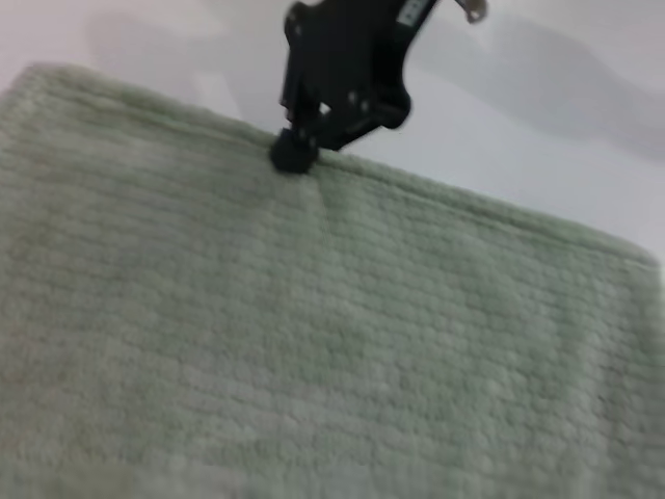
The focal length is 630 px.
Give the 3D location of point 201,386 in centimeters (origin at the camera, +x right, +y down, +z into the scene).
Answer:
(-5.1, 5.5, 26.2)

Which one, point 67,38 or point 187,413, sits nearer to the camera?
point 187,413

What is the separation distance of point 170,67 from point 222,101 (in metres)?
0.04

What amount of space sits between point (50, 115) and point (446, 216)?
0.21 m

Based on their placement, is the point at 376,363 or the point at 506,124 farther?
the point at 506,124

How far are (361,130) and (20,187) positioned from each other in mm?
160

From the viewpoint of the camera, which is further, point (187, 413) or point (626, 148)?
point (626, 148)

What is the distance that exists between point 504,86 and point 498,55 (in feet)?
0.11

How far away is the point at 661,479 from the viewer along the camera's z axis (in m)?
0.28

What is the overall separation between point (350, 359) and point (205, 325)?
2.59 inches

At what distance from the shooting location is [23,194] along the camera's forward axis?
0.29 m

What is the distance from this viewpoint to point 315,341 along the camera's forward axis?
284mm

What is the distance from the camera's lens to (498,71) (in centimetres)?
44.7

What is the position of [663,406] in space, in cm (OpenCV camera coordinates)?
(15.6, 7.2, 29.6)

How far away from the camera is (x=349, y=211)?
1.080 ft

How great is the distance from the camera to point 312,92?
0.30 m

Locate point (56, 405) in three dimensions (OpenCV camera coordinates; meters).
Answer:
(-0.103, 0.059, 0.244)

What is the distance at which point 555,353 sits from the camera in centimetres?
30.4

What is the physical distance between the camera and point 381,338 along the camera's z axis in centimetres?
29.2

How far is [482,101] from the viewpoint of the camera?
42.4cm

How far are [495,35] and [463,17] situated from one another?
2.7 cm
